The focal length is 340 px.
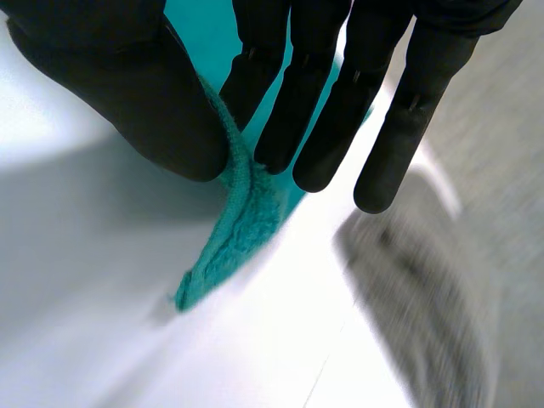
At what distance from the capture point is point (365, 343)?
0.254 m

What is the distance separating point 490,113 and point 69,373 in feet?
2.051

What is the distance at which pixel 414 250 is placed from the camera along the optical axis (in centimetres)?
24.3

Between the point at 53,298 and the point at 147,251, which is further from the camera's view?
the point at 147,251

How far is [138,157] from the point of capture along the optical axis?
186 millimetres

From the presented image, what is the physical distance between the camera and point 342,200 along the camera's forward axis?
31.6cm

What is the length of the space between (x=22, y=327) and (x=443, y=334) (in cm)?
25.2

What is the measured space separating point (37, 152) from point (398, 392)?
0.951 ft

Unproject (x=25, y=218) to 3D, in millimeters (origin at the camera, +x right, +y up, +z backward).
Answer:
(-102, -7, -139)

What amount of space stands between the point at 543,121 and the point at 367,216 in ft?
1.461

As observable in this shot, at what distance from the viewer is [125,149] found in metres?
0.182

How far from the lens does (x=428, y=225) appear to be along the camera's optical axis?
1.005 feet

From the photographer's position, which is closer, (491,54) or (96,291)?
(96,291)

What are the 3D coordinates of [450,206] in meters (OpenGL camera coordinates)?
(0.326, -0.009, -0.597)

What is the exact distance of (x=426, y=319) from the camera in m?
0.245

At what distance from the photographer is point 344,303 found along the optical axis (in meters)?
0.257

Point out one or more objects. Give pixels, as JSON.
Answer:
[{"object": "green cloth", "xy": [239, 213]}]

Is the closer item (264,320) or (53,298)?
(53,298)
